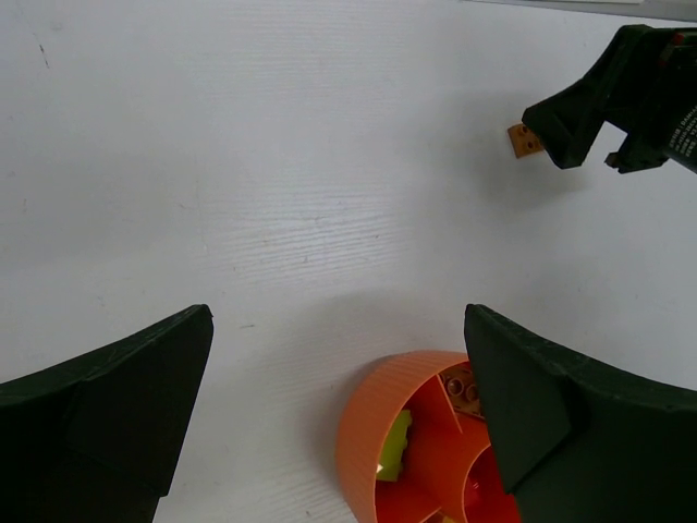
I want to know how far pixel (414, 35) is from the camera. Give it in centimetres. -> approximately 39.1 cm
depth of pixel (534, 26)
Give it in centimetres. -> approximately 44.6 cm
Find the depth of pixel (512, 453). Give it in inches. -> approximately 4.3 in
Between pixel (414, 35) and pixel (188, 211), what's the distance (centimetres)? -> approximately 26.1 cm
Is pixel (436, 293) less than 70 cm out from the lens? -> yes
